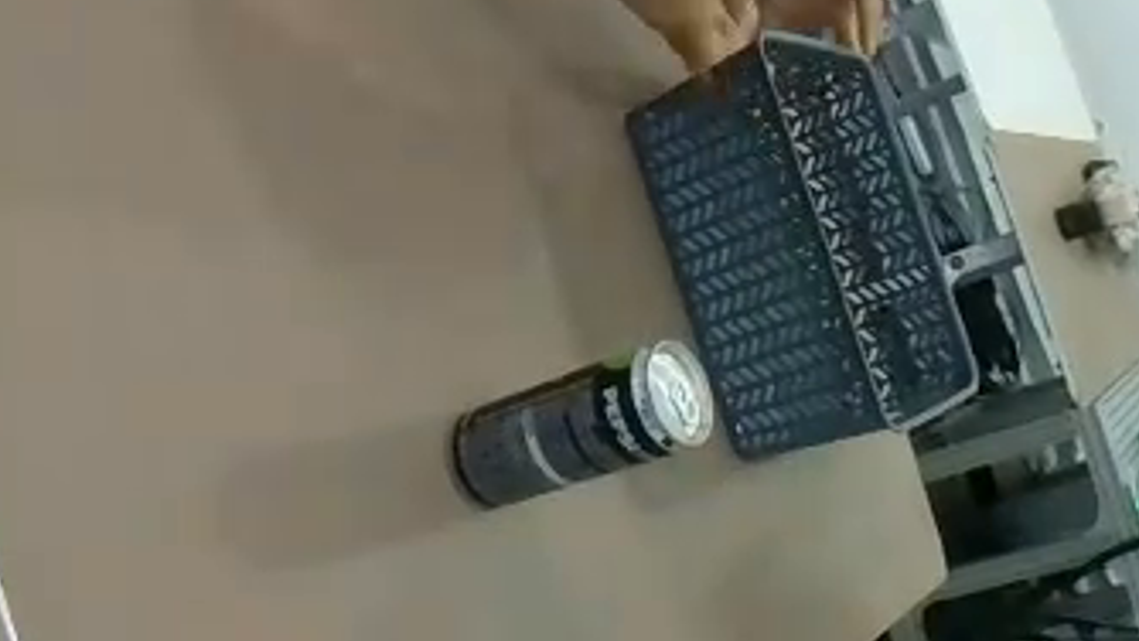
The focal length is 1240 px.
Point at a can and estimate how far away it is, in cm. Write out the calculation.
Position in the image: (584, 424)
Edge pixels: (564, 378), (597, 474)
Size in pixels = sqrt((597 - 564)^2 + (474 - 378)^2) = 102 px
Actual size: about 5.1 cm
Depth = focal length * actual size / size in pixels = 1240 * 5.1 / 102 = 62.0 cm
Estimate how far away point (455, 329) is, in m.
0.689
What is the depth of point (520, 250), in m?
0.759
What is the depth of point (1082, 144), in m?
3.086
